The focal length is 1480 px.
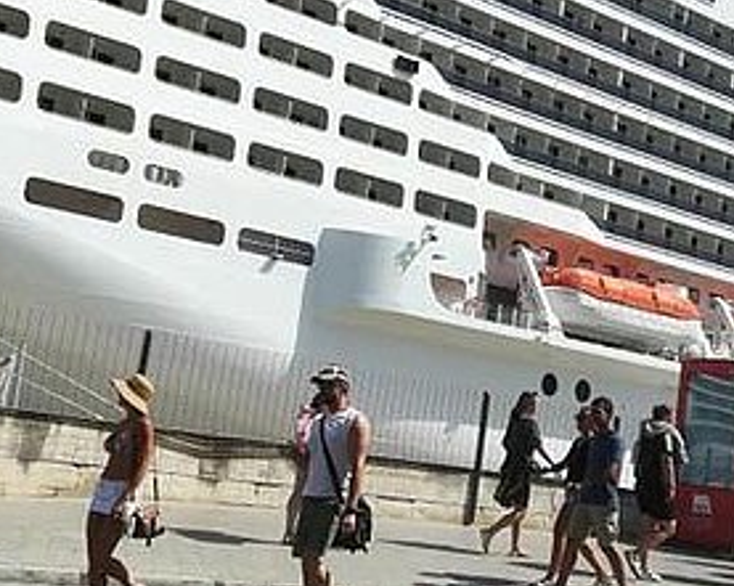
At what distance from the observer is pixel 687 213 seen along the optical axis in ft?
115

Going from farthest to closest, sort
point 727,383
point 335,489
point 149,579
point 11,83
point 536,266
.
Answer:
point 536,266, point 11,83, point 727,383, point 149,579, point 335,489

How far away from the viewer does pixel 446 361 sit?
26147 mm

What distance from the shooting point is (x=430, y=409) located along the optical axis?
2495 centimetres

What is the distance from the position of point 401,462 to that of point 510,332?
28.8ft

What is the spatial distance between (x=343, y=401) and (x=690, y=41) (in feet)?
97.4

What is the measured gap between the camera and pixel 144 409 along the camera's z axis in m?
8.72

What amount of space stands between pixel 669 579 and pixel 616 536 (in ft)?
8.75

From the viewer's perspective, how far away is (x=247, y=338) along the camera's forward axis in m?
23.3

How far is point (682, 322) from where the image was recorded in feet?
98.3

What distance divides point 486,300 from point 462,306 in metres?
2.89

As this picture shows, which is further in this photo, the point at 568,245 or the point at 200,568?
the point at 568,245

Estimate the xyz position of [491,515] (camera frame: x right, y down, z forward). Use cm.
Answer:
(160, 285, 1894)

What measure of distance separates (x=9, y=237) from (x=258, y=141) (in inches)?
198

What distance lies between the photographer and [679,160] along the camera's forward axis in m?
35.3

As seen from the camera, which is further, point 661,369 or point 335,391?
point 661,369

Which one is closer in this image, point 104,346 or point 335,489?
point 335,489

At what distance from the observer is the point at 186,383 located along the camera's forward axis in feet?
72.4

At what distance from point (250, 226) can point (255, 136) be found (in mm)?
1736

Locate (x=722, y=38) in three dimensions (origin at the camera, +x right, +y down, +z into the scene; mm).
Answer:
(9214, -6608, 37954)

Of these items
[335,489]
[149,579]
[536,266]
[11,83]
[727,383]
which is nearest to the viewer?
[335,489]

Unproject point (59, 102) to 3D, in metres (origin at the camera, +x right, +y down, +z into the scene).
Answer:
(-4.63, -2.89, 22.83)

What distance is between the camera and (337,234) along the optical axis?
2459 centimetres
